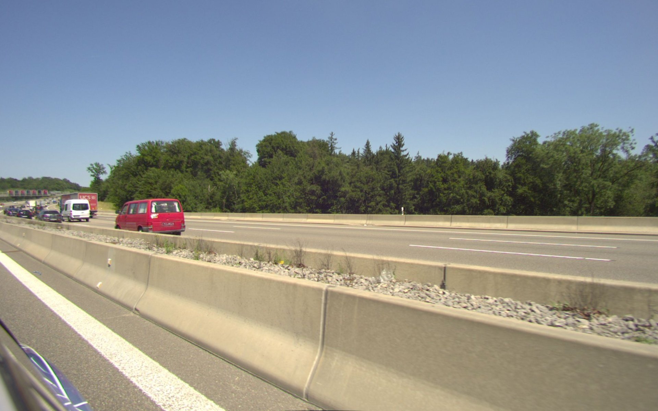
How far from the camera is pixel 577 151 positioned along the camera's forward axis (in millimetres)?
61296

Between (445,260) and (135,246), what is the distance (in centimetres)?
813

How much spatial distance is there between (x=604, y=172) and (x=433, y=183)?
31.8 meters

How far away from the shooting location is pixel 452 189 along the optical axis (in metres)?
74.8

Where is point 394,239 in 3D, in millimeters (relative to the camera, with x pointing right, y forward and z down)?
(3204, 15467, 1557)

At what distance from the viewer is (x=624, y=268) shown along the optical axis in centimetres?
795

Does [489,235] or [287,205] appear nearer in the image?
[489,235]

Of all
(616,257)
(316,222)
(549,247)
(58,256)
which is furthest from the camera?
(316,222)

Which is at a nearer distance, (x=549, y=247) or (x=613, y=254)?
(x=613, y=254)

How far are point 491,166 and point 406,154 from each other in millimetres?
18132

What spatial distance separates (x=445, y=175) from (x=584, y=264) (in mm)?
71107

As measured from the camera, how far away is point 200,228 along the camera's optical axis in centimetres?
1385

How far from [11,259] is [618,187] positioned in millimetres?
84987

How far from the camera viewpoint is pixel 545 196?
229 ft

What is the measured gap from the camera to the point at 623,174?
6563 centimetres

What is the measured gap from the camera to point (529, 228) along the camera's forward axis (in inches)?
796

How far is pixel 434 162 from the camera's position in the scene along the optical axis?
79903mm

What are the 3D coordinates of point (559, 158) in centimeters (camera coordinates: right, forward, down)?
(4421, 6421, -837)

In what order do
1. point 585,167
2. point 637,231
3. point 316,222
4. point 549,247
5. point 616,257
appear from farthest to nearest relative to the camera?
1. point 585,167
2. point 316,222
3. point 637,231
4. point 549,247
5. point 616,257

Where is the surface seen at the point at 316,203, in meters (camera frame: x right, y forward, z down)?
(-1.75, 79.71, -0.17)

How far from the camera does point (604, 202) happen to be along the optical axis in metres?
64.0

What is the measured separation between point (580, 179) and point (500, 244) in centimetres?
6887
